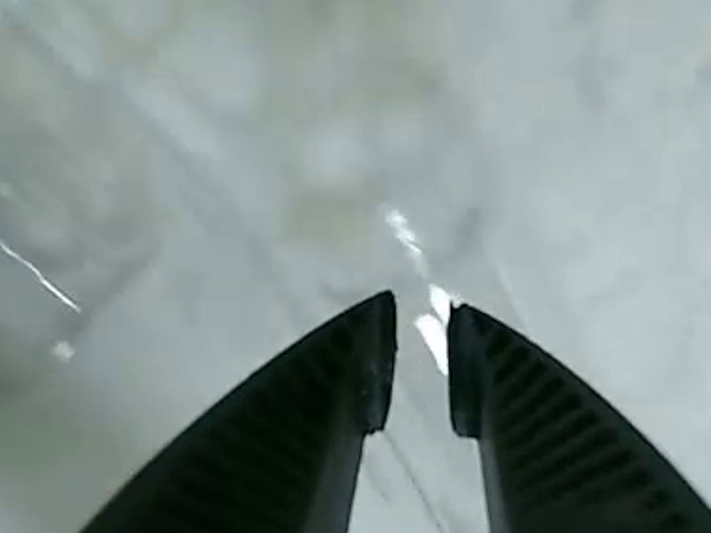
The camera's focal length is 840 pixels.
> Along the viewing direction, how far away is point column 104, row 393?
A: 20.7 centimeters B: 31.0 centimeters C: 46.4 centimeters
A: 20.7 centimeters
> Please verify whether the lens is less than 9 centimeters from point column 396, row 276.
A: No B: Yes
A: No
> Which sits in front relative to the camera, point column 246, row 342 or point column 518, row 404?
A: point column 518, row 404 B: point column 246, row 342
A: point column 518, row 404
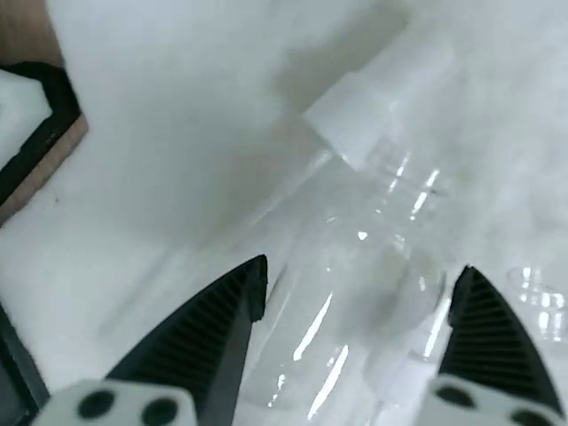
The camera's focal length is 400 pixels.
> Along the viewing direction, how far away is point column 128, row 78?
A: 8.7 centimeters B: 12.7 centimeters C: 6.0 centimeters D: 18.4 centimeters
B: 12.7 centimeters
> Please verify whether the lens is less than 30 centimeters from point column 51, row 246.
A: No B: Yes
B: Yes
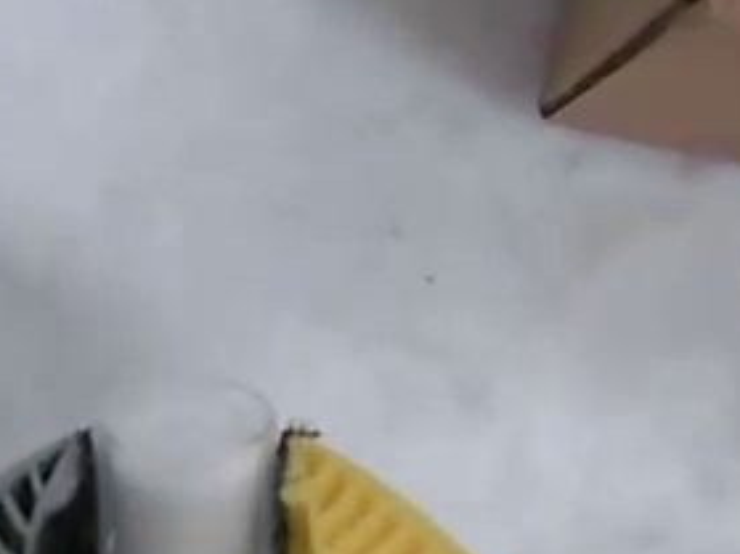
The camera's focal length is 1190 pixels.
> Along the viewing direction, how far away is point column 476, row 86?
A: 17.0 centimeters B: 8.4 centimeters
A: 17.0 centimeters
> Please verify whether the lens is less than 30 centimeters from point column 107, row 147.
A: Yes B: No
A: Yes
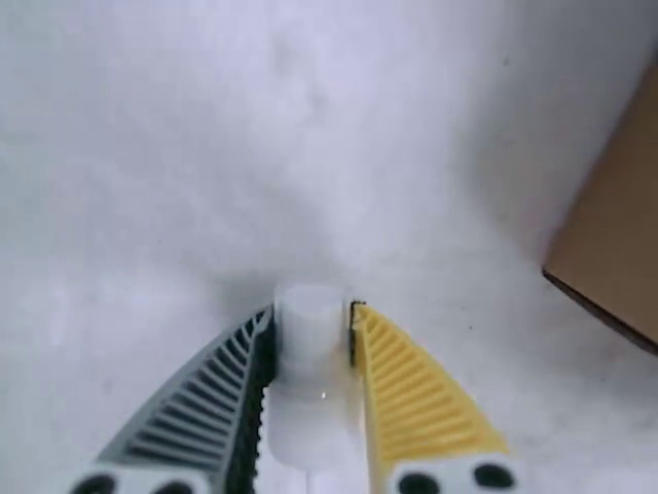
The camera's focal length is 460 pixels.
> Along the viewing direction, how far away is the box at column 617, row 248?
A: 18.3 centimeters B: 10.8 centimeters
B: 10.8 centimeters
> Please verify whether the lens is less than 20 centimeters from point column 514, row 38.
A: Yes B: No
A: Yes
